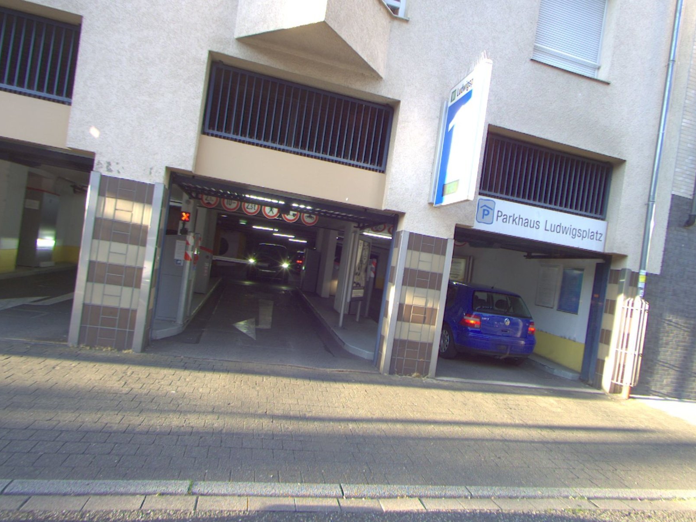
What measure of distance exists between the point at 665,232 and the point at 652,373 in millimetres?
2347

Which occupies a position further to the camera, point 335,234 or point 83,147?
point 335,234

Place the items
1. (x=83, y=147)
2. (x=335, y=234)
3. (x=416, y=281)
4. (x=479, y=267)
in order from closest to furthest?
(x=83, y=147) → (x=416, y=281) → (x=479, y=267) → (x=335, y=234)

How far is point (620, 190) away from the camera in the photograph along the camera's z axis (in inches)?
276

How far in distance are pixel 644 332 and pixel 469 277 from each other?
5.63 metres

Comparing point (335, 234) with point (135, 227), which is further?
point (335, 234)

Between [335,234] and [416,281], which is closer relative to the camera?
[416,281]

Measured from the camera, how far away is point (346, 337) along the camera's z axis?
7.91 m

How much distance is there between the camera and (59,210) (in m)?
12.7

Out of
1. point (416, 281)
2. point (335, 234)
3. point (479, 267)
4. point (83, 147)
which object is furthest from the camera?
point (335, 234)

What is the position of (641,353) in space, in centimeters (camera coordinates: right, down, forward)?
(482, 146, 683)

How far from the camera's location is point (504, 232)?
6.66 metres

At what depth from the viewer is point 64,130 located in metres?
5.33

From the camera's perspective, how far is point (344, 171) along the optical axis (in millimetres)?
6113

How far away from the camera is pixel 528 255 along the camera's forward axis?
10.1 metres

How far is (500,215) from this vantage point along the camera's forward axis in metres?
6.63

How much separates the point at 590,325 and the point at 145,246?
7366mm

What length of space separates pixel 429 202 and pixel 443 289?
124 centimetres

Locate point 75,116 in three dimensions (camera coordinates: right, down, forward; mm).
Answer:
(-3206, -1639, 5232)

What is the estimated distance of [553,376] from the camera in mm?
7788

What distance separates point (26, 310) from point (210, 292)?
478 centimetres

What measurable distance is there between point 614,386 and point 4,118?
30.7ft

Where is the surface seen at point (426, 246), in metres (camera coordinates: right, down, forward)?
(1.14, -0.20, 6.17)
